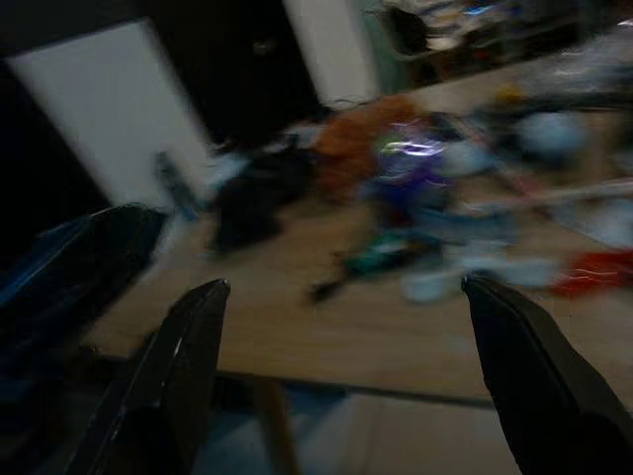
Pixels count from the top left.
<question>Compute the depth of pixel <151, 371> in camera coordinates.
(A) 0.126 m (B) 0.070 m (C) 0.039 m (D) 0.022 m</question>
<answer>B</answer>
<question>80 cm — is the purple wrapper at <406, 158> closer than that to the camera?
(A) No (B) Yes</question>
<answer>B</answer>
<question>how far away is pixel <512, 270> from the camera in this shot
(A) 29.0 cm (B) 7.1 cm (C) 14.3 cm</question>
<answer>A</answer>
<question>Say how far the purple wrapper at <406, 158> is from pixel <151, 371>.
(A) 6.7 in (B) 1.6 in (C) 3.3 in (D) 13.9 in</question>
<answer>D</answer>
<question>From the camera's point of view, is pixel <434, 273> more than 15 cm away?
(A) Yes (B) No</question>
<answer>A</answer>
